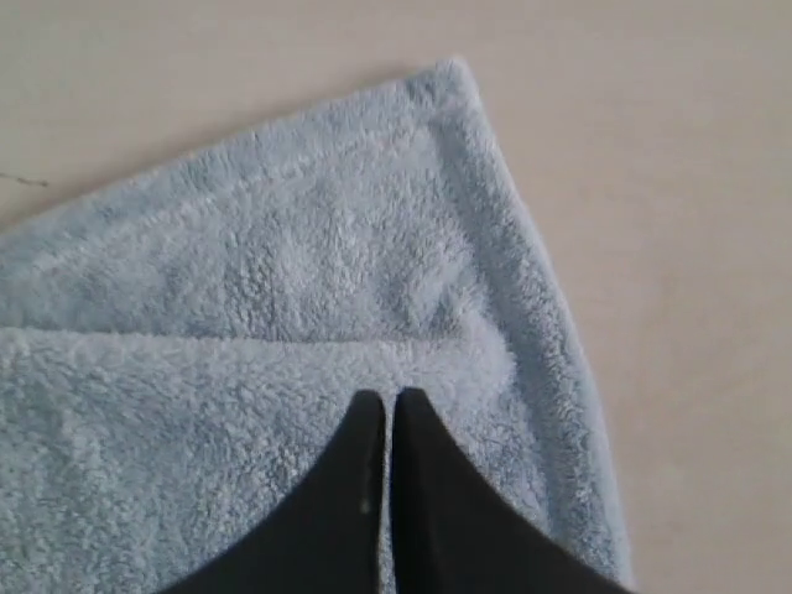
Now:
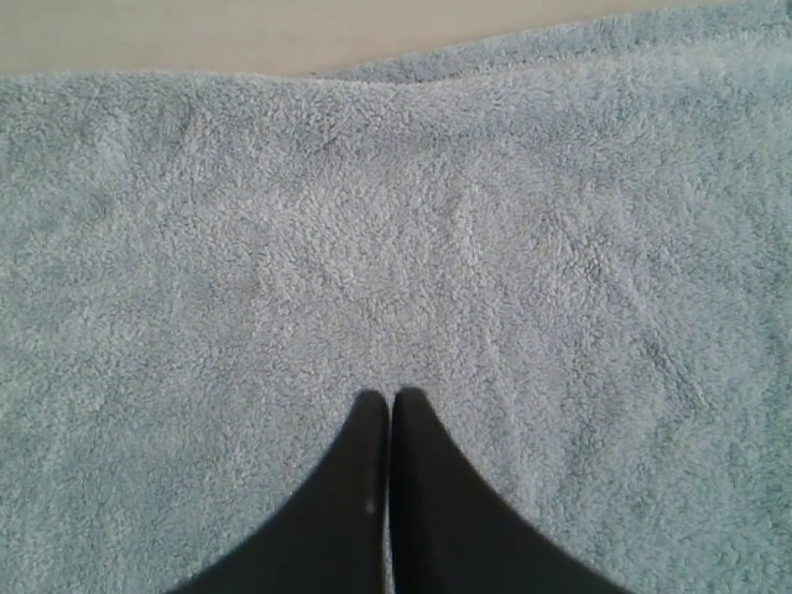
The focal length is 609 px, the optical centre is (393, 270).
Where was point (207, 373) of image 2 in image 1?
out of view
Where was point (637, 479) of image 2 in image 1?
out of view
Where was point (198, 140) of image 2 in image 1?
out of view
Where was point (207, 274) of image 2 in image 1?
out of view
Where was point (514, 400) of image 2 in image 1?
out of view
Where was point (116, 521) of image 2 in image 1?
out of view
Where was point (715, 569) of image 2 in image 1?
out of view
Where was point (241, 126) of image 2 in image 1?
out of view
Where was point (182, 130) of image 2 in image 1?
out of view
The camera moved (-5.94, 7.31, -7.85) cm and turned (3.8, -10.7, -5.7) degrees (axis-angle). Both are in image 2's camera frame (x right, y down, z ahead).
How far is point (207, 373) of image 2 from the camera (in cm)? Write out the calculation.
Match in image 1: out of view, so can't triangulate
Estimated depth: about 29.5 cm
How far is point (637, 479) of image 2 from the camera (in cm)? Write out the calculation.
Match in image 1: out of view, so can't triangulate
Estimated depth: about 25.2 cm
